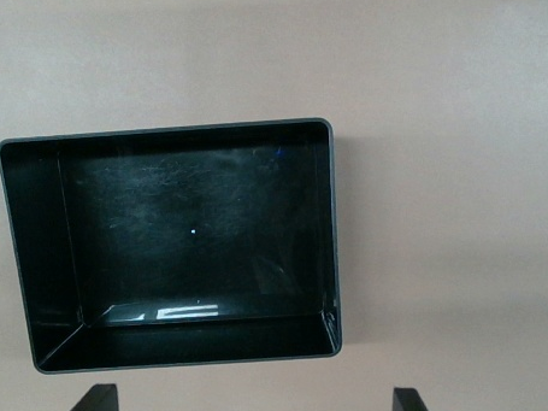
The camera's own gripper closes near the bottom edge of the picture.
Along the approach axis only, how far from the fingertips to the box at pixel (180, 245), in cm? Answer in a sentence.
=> Only counting the approach direction, the box is forward of the fingertip plane by 39.6 centimeters.
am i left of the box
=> nope
